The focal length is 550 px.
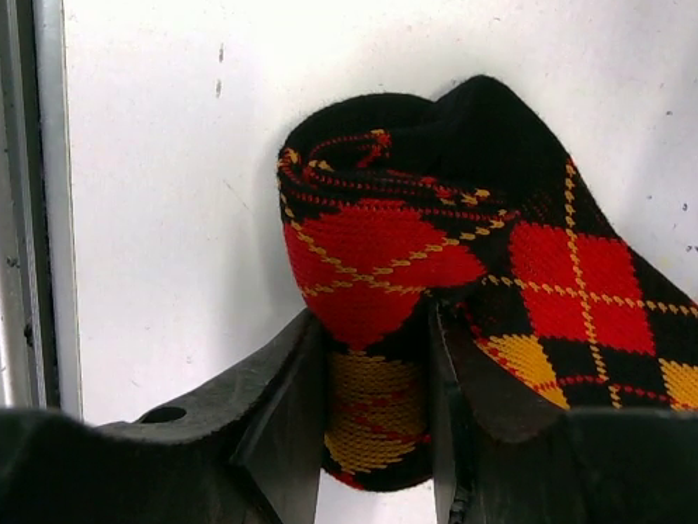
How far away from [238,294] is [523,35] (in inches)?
4.00

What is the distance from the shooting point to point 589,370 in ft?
0.513

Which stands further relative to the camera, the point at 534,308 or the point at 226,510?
the point at 534,308

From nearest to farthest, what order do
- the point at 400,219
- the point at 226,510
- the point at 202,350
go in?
the point at 226,510 < the point at 400,219 < the point at 202,350

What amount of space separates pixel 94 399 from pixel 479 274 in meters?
0.116

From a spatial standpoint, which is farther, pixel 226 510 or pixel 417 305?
pixel 417 305

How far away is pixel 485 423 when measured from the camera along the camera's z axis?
0.069 meters

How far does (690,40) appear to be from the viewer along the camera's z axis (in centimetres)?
13.8

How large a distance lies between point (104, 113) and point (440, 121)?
0.079m

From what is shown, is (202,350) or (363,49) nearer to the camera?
(363,49)

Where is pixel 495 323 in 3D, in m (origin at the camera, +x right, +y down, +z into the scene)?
(0.040, 0.017, 0.147)

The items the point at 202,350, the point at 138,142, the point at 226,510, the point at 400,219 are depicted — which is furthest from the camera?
the point at 202,350

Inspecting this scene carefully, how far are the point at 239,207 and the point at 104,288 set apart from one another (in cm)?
4.2

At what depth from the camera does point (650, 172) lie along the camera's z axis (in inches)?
6.05

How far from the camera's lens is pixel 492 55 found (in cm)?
13.5

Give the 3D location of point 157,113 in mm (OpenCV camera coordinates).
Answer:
(-45, -35, 134)

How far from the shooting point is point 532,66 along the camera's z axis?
137 millimetres

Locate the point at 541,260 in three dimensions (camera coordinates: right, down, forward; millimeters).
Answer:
(52, 0, 146)

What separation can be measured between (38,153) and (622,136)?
0.496 feet

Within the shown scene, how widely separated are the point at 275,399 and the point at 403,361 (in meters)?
0.048

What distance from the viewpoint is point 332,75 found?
0.134 m

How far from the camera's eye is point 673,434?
32 mm

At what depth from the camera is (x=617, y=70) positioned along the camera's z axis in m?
0.140
